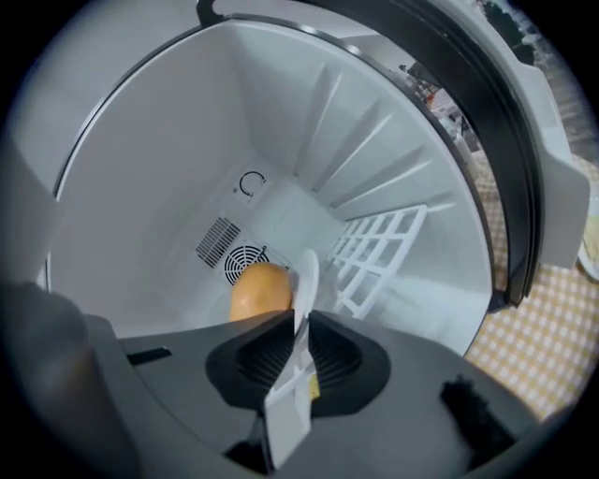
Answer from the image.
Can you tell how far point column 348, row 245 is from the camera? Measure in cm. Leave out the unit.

18.2

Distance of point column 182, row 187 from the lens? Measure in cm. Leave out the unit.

14.3

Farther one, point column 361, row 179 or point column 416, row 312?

point column 416, row 312

